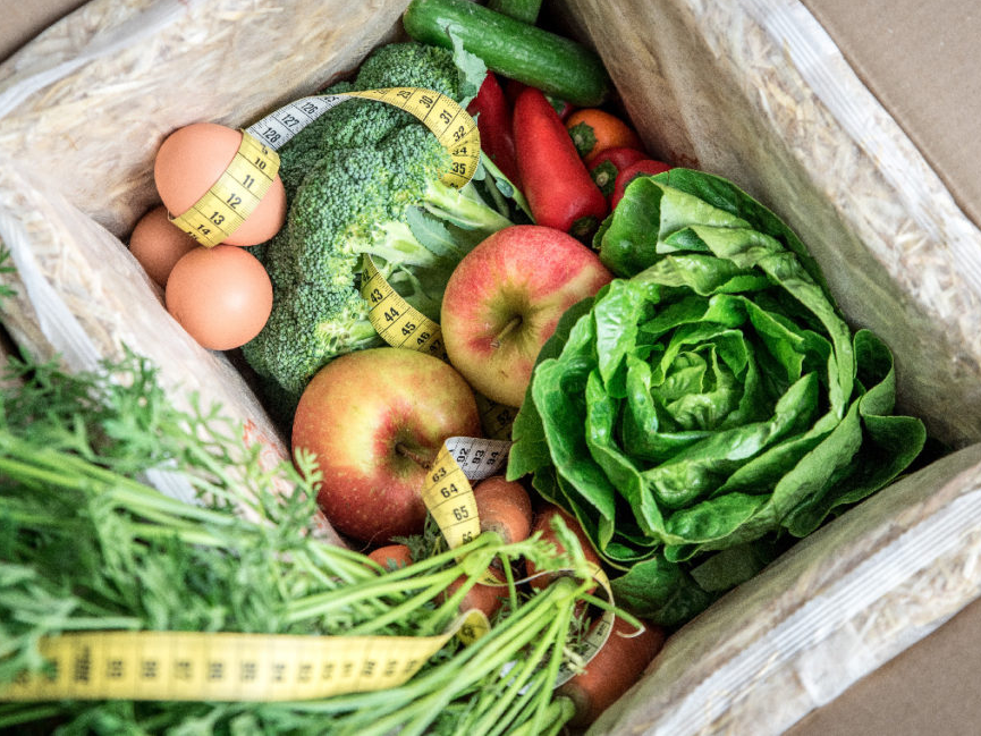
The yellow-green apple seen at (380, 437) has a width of 9 cm.
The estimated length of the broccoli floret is 18 cm.
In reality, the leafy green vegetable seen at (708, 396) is 18 cm wide.
